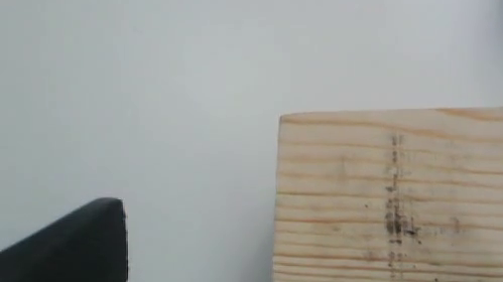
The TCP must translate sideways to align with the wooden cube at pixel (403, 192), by 0.9in right.
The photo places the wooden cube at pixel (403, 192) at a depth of 5.9in.
